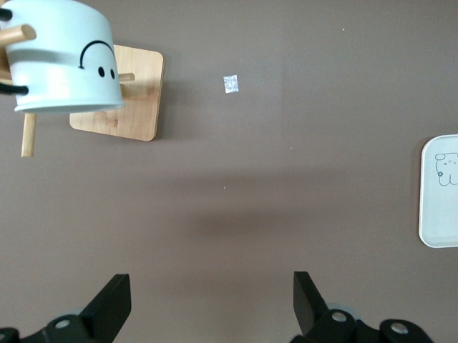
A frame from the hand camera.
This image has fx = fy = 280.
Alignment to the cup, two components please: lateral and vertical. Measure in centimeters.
left by 13.0, up by 14.3

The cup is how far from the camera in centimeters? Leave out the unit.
23.2

